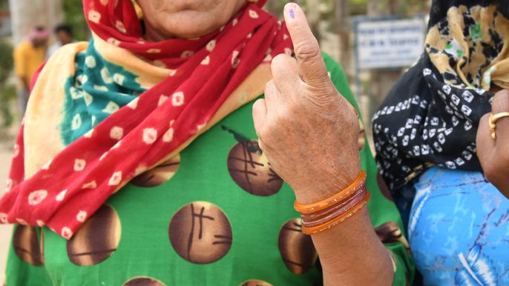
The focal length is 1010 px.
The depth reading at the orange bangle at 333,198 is 0.826 m.
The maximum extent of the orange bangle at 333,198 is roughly 0.063 m.
